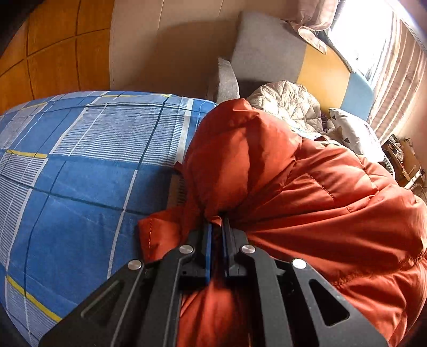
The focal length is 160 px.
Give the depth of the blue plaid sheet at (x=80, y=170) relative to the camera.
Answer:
It's about 123mm away.
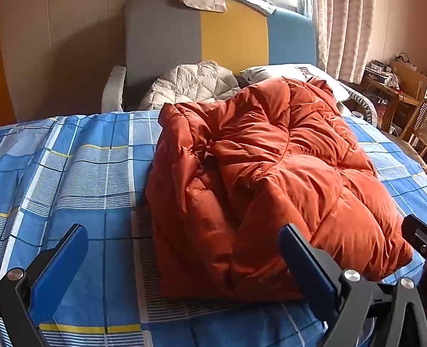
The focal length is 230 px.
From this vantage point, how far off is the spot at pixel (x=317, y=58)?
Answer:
Roughly 1241mm from the viewpoint.
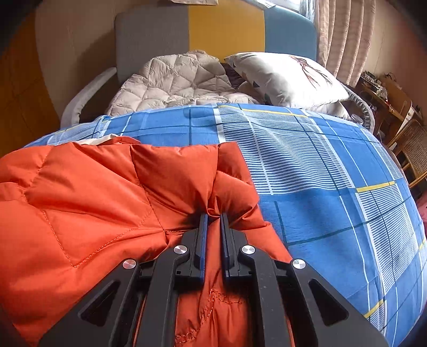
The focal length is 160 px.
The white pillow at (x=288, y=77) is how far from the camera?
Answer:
The white pillow at (x=288, y=77) sits about 387mm away.
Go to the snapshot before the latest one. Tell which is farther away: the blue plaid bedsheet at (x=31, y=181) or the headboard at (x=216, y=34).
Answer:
The headboard is the more distant one.
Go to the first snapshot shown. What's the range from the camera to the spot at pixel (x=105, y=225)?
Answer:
Close to 104mm.
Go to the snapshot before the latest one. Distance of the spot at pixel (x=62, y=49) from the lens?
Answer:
Around 1032mm.
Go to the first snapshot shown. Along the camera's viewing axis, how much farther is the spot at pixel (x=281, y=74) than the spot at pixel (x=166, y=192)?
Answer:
by 522mm
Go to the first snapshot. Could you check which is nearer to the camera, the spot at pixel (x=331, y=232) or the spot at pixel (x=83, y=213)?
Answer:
The nearer one is the spot at pixel (x=331, y=232).
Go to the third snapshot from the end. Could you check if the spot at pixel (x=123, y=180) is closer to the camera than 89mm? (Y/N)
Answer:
N
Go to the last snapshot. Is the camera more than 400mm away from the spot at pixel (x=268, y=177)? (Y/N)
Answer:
N
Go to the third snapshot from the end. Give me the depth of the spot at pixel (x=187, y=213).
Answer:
It's about 119mm away.
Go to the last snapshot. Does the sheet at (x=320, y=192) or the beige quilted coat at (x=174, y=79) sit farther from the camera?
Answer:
The beige quilted coat is more distant.
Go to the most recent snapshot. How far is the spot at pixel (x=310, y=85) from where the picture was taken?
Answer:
It's about 396mm away.
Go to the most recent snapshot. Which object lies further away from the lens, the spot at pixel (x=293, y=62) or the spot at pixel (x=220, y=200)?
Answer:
Looks like the spot at pixel (x=293, y=62).
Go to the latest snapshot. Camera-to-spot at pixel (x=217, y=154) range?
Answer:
Its depth is about 134mm.
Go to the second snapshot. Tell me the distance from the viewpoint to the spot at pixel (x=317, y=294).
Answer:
Looks like 72mm.
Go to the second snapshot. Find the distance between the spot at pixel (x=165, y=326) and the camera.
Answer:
Looks like 162mm.
